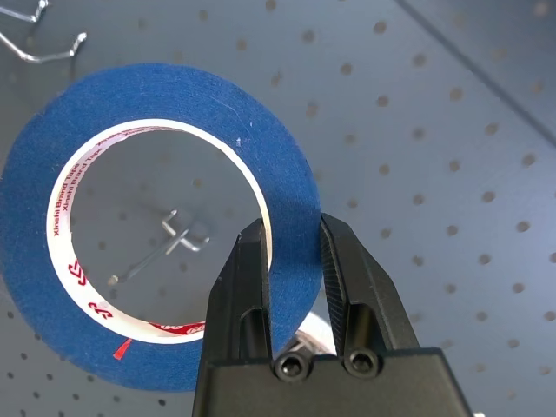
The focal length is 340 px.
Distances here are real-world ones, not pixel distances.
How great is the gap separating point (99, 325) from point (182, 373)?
3.6 cm

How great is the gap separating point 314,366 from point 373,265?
40mm

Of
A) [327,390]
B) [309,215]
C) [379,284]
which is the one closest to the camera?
[327,390]

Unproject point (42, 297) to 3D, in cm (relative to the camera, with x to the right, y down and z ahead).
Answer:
(-8.7, 3.4, 12.8)

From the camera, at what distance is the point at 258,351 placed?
0.079 meters

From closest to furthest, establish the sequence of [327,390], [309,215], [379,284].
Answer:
[327,390] < [379,284] < [309,215]

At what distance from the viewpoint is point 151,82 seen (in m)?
0.120

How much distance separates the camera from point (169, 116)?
0.121m

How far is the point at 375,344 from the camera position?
0.263ft

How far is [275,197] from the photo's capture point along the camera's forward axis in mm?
123

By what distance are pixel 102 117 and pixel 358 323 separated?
0.361ft

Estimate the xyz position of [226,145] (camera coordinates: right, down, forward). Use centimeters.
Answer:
(-1.7, -2.2, 12.0)

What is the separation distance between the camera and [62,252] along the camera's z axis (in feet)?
0.429

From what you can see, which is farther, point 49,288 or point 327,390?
point 49,288

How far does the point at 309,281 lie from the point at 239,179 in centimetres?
11.7

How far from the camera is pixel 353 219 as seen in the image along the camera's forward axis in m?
0.227

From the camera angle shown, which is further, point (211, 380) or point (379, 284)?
point (379, 284)

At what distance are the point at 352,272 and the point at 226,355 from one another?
1.60 inches

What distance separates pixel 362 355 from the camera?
66 millimetres

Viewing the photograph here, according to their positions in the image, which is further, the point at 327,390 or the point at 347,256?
the point at 347,256

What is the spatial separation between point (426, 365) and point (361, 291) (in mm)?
26

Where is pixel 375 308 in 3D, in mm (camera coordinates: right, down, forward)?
(25, 24, 82)

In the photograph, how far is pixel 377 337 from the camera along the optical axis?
79 millimetres
